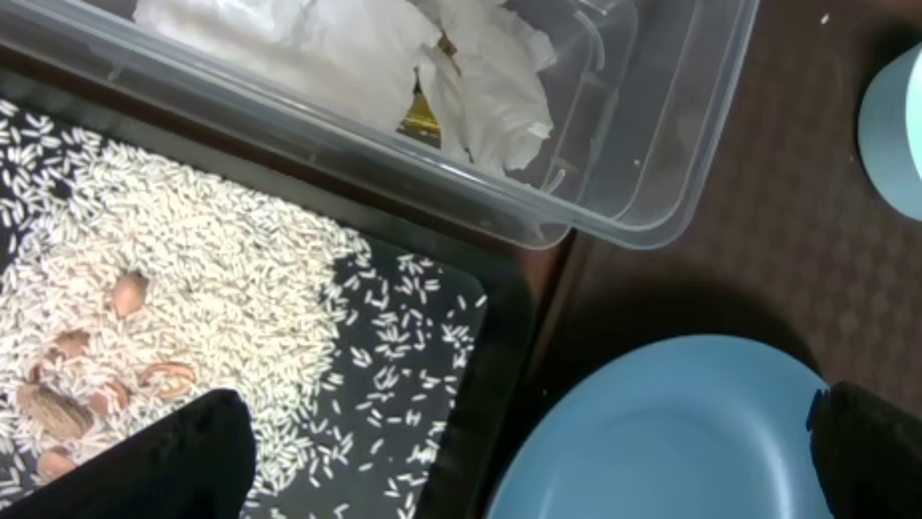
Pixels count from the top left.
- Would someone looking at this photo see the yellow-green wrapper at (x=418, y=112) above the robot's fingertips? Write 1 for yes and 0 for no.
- 1.
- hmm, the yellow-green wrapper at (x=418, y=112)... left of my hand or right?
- To center on the yellow-green wrapper at (x=418, y=112), the arm must translate left.
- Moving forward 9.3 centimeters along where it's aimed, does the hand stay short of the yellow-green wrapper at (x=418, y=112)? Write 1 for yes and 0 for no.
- 1
